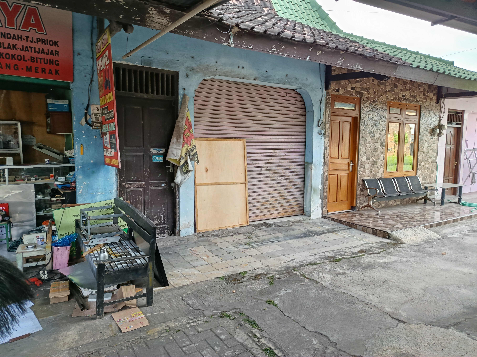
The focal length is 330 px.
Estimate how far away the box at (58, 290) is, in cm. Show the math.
Opposite edges: (59, 281), (59, 302)
Real size ≈ 20.4 cm
Size in pixels = 302 − 281 = 21 px
Distance from the camera = focal length × real size ÷ size in pixels = 330 × 20.4 ÷ 21 = 320.6 cm
